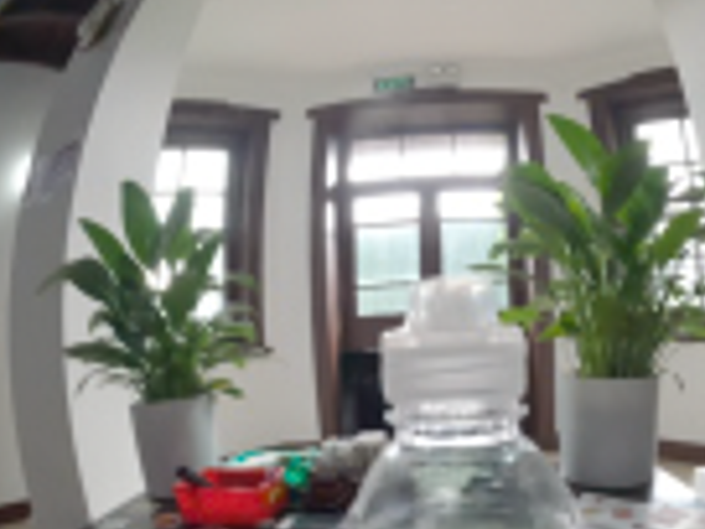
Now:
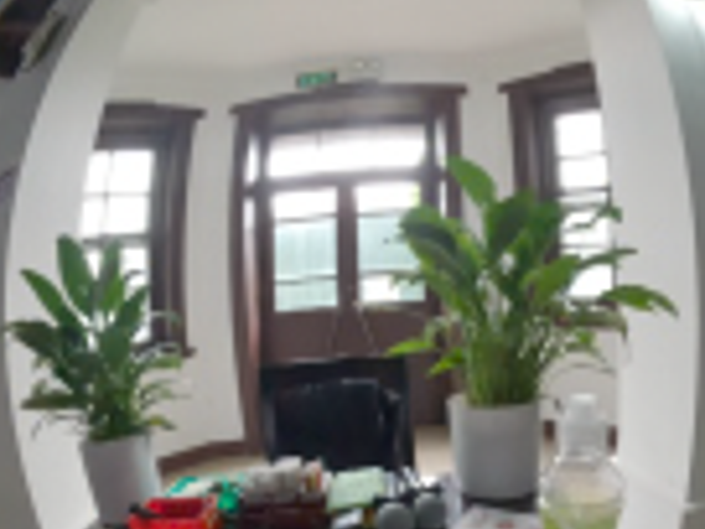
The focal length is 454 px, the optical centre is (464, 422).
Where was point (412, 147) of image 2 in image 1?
[494, 155]
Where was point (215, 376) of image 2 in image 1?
[292, 376]
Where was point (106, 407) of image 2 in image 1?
[163, 363]
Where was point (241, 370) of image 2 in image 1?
[319, 373]
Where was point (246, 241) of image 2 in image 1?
[326, 244]
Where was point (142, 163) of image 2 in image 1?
[217, 163]
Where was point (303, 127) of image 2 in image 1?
[383, 132]
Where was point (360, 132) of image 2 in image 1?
[441, 138]
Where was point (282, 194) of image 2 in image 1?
[363, 199]
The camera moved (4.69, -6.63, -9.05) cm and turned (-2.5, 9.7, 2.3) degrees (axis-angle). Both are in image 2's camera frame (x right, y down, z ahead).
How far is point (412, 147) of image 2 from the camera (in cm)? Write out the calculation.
Same point in image 1: (494, 155)
Lens distortion: too large to triangulate
Depth ≈ 343.3 cm
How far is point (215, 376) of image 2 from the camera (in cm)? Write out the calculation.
Same point in image 1: (292, 376)
Lens distortion: too large to triangulate
Depth ≈ 340.5 cm
